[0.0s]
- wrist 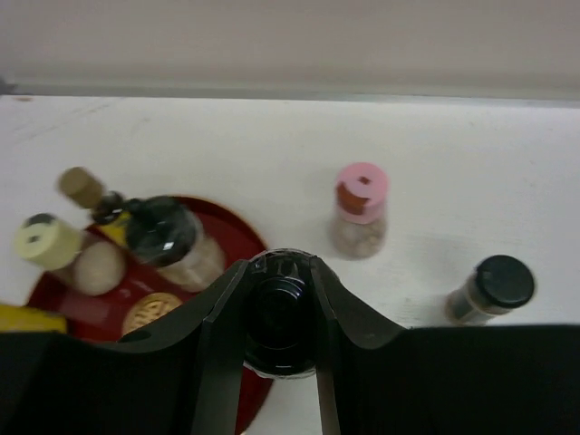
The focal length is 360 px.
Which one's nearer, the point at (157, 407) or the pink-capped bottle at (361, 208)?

the point at (157, 407)

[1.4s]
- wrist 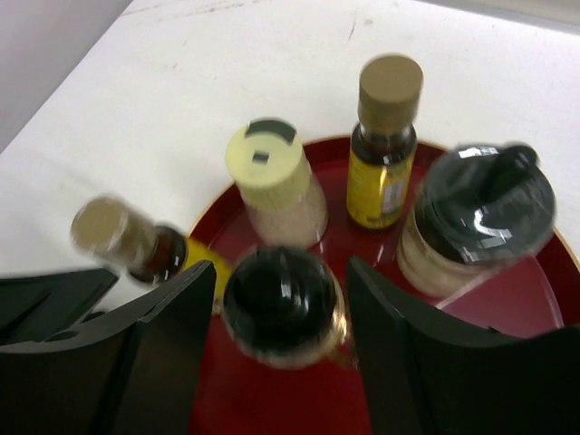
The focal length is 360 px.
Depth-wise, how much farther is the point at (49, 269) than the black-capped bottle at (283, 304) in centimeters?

approximately 18.4 cm

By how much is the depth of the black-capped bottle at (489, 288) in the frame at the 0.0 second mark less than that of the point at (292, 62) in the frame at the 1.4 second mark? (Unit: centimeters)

11.6 cm

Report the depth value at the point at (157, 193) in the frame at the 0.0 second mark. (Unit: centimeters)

approximately 47.2 cm

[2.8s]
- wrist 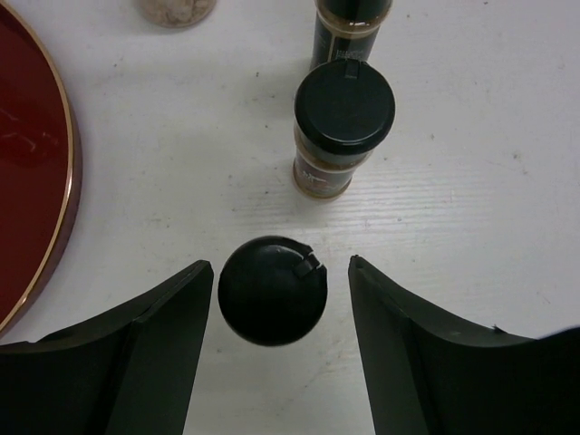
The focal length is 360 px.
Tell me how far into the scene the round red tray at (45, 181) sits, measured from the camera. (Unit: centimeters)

approximately 23.5 cm

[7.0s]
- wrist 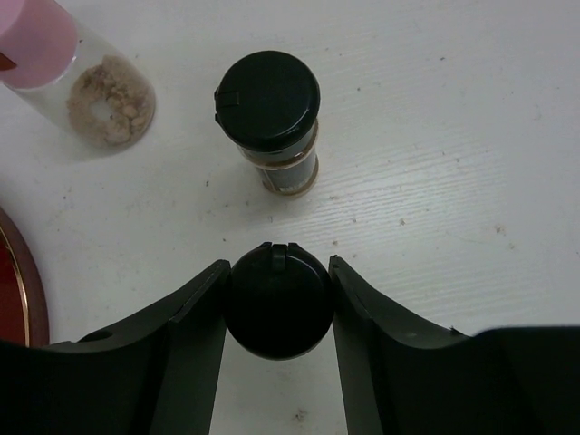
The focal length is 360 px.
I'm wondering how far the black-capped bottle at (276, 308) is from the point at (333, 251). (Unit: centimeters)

approximately 11.5 cm

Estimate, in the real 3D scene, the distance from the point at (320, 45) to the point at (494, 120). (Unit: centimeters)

approximately 12.9 cm

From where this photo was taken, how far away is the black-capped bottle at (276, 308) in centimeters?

approximately 12.1 cm

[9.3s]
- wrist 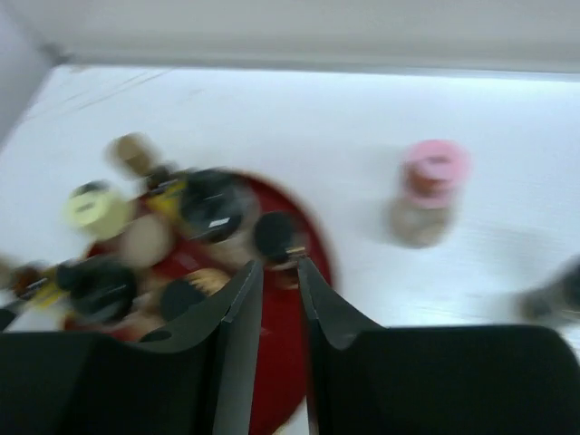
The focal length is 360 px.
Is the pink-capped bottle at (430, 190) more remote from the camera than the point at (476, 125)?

no

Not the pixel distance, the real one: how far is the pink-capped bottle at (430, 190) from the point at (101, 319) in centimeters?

approximately 27.4 cm

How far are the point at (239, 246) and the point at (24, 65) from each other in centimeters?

approximately 62.4 cm

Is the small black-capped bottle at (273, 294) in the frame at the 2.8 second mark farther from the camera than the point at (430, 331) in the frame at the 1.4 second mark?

yes

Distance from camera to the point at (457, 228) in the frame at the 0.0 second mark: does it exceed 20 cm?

yes

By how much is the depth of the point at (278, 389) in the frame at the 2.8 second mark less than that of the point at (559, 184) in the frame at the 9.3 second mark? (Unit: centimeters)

13.3 cm

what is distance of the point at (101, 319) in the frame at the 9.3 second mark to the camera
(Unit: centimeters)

approximately 27.7 cm

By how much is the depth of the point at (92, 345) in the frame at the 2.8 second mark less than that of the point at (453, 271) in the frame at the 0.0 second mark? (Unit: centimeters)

30.9 cm

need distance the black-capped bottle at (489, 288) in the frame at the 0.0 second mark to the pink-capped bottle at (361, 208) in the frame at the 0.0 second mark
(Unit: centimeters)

approximately 11.5 cm

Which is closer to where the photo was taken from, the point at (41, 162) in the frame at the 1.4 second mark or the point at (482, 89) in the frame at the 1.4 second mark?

the point at (482, 89) in the frame at the 1.4 second mark

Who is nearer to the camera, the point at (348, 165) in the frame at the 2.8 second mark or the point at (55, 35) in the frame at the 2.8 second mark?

the point at (348, 165) in the frame at the 2.8 second mark

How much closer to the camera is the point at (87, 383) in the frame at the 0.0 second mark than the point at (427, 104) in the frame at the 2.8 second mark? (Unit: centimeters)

21.8 cm

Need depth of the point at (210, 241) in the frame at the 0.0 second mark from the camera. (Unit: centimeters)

approximately 37.1 cm

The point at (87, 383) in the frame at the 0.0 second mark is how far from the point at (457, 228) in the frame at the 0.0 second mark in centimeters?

approximately 41.2 cm

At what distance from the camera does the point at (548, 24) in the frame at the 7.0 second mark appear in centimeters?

approximately 24.2 cm

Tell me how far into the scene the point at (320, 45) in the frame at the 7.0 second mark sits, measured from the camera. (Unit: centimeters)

approximately 25.1 cm

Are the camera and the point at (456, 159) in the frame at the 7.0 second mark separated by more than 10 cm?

yes

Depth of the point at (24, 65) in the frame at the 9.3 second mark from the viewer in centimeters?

approximately 64.3 cm

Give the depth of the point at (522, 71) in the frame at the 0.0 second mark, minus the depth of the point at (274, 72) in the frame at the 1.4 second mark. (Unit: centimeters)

6.2 cm

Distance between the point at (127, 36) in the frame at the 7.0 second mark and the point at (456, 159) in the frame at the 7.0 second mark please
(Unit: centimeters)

approximately 25.2 cm

